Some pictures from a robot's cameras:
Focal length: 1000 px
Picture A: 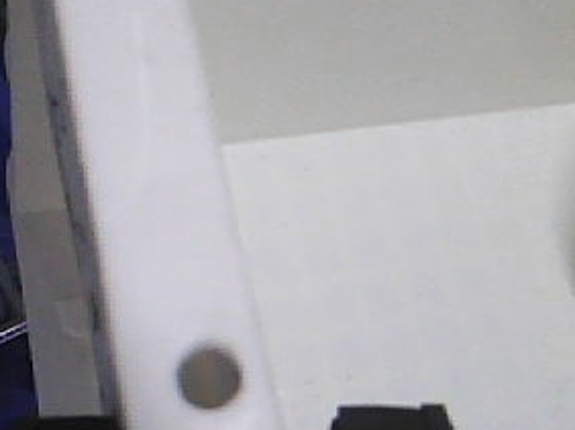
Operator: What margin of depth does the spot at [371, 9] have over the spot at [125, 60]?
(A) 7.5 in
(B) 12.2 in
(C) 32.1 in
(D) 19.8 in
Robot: A
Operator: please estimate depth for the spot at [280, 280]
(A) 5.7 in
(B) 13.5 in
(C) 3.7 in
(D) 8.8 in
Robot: B
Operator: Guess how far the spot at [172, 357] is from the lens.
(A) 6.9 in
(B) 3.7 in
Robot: B
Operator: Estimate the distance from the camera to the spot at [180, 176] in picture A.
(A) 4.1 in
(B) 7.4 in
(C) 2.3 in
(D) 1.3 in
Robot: A
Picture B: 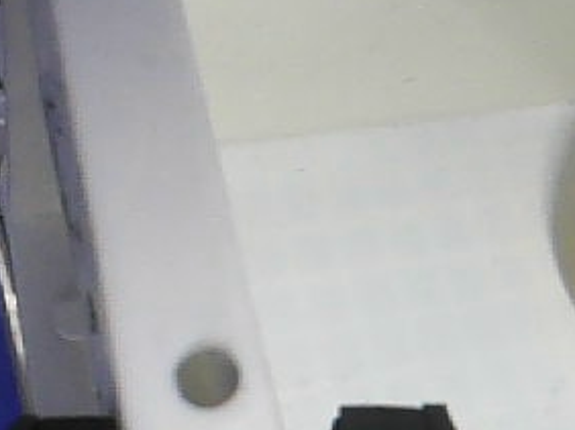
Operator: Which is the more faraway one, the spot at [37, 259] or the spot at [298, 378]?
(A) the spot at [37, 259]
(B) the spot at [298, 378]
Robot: B
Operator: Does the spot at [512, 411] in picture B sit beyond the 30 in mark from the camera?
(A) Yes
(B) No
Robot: B
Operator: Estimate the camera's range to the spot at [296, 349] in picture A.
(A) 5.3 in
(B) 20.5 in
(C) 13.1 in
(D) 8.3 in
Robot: C
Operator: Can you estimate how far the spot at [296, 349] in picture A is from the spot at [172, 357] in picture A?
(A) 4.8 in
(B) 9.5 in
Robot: B
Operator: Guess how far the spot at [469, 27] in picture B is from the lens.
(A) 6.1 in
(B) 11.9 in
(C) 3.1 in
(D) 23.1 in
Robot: B
